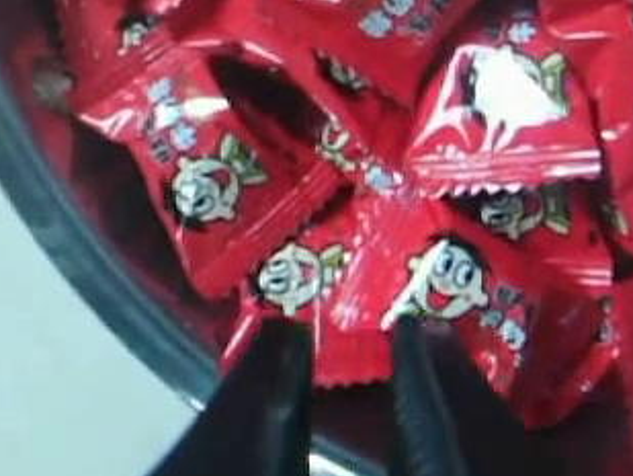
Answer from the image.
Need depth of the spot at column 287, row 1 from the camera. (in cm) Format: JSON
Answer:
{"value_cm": 15.2}
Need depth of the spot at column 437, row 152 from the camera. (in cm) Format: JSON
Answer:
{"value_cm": 15.7}
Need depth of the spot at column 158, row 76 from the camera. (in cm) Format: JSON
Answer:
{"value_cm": 16.3}
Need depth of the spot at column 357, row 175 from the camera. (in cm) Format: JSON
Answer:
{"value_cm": 16.9}
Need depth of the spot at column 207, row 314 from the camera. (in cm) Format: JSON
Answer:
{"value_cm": 16.9}
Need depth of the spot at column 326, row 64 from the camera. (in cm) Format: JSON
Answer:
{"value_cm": 15.5}
